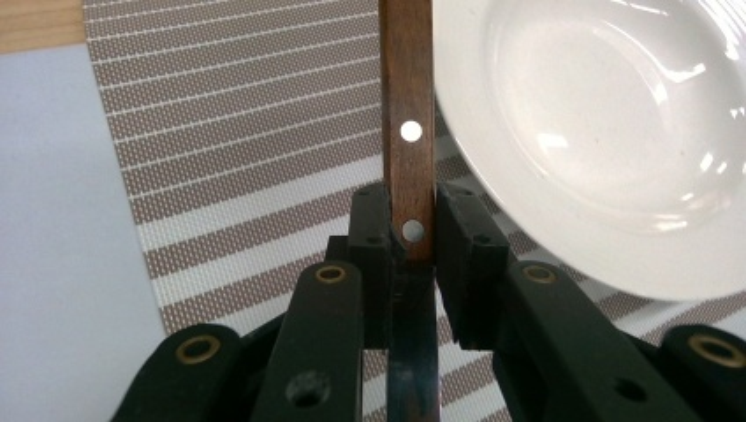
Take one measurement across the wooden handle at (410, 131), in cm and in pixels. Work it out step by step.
True size ≈ 1.3 cm
Opposite edges: (381, 132), (432, 131)
Apparent size = sqrt((432 - 381)^2 + (132 - 131)^2) = 51 px
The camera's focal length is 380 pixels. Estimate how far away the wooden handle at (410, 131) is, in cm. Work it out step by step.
Depth = focal length * true size / apparent size = 380 * 1.3 / 51 = 9.7 cm
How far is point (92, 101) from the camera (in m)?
0.160
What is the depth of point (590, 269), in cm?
15.0
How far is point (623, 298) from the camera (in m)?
0.188
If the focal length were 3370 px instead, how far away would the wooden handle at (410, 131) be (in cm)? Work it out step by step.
Depth = focal length * true size / apparent size = 3370 * 1.3 / 51 = 85.9 cm
